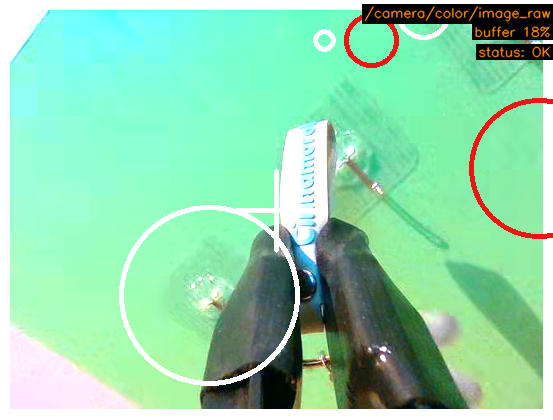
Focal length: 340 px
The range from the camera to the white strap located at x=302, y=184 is ninety-nine millimetres.
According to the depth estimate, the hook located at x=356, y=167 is one hundred fifty-four millimetres from the camera.
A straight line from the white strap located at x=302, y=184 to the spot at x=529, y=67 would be one hundred seventeen millimetres long.
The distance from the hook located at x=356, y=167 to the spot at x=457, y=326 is one hundred five millimetres.
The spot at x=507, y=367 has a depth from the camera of one hundred eighty-eight millimetres.
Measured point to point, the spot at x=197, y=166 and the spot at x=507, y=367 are one hundred ninety-nine millimetres apart.
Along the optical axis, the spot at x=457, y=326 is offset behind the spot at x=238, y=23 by forty-five millimetres.
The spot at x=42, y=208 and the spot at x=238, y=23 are one hundred twenty-three millimetres apart.
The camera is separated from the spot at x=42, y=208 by one hundred fifty-nine millimetres.
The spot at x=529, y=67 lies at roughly one hundred forty millimetres from the camera.
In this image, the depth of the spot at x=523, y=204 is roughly one hundred fifty-eight millimetres.
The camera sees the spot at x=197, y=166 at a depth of one hundred fifty-three millimetres.
